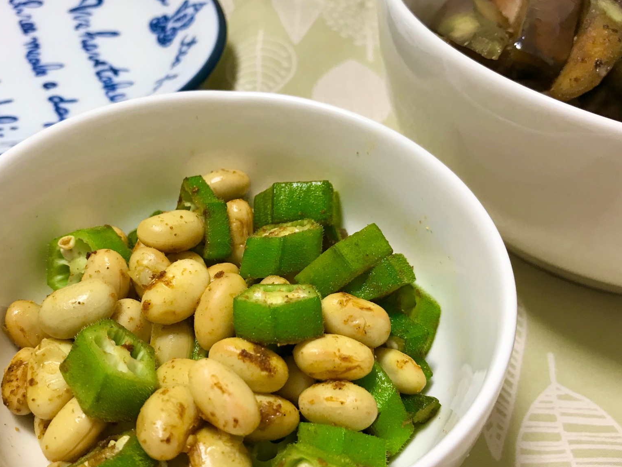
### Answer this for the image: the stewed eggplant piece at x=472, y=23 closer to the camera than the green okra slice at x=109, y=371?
no

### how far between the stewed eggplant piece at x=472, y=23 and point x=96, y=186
roughly 10.6 cm

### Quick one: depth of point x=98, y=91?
roughly 28.9 cm

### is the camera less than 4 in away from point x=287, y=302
no

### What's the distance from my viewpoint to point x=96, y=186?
roughly 20.8 cm

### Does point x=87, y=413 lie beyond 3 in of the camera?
yes

